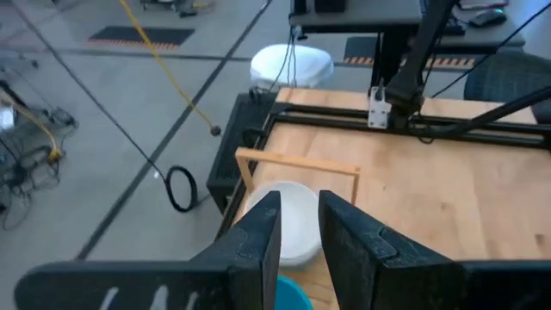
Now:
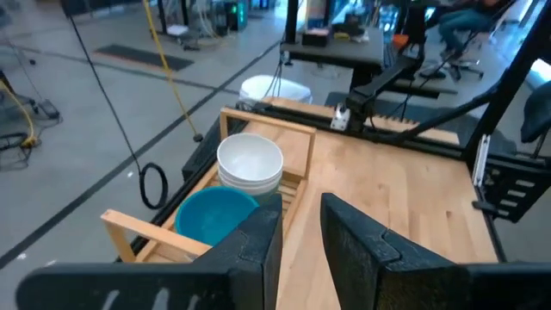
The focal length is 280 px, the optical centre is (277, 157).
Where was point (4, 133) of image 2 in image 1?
[28, 149]
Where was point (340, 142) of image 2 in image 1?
[382, 145]
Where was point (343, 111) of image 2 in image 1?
[379, 98]
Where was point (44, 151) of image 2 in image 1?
[71, 162]
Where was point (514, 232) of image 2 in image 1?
out of view
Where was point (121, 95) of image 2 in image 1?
[128, 85]
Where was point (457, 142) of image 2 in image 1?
[534, 121]
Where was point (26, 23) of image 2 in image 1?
[16, 19]
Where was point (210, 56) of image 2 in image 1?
[209, 19]
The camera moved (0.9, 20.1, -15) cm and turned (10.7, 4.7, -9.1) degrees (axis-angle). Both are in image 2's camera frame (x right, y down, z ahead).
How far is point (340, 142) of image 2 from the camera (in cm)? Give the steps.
Same point in image 1: (382, 145)
Lens distortion: small
With the camera's turn undone = (382, 145) rotated by (-10.7, -4.7, 9.1) degrees = (354, 212)
Shift in y = 212 − 142 = 70 px
Pixels from centre = 212 − 157 = 55 px
Depth = (focal length × move down − pixels from centre × move ahead) ÷ shift = (280 × 20.1 − 55 × (-15)) ÷ 70 = (5628 − (-825)) ÷ 70 = 6453 ÷ 70 = 92.2 cm
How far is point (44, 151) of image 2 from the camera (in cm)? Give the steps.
Same point in image 1: (71, 162)
Lens distortion: small
With the camera's turn undone = (71, 162) rotated by (-10.7, -4.7, 9.1) degrees = (29, 179)
Shift in y = 179 − 151 = 28 px
Pixels from centre = 179 − 157 = 22 px
Depth = (focal length × move down − pixels from centre × move ahead) ÷ shift = (280 × 20.1 − 22 × (-15)) ÷ 28 = (5628 − (-330)) ÷ 28 = 5958 ÷ 28 = 212.8 cm
